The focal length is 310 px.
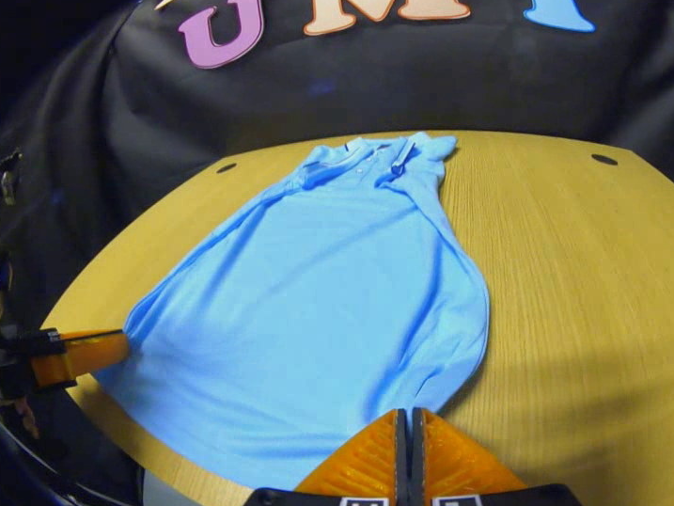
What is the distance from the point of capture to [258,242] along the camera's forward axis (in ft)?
1.16

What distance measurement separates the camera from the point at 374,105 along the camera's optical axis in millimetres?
619

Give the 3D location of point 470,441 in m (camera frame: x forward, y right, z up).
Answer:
(0.089, 0.049, -0.085)

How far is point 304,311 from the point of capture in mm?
243

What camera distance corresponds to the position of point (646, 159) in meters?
0.43

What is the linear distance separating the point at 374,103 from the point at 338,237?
1.584ft

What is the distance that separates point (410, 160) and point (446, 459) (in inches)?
17.75

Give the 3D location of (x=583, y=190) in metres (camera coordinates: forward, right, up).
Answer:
(0.301, 0.324, 0.113)

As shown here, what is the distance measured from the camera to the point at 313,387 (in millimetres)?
184

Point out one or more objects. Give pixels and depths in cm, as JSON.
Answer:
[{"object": "shirt", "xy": [332, 300], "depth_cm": 24.6}]

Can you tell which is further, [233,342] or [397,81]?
[397,81]

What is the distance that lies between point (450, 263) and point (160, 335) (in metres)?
0.30

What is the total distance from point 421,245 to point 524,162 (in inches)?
11.87

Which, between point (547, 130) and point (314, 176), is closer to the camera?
point (314, 176)

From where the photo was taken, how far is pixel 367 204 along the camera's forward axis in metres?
0.36

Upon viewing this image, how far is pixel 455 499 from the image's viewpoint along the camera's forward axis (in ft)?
0.16

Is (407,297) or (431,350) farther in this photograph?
(407,297)

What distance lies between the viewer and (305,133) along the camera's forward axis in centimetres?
72.4
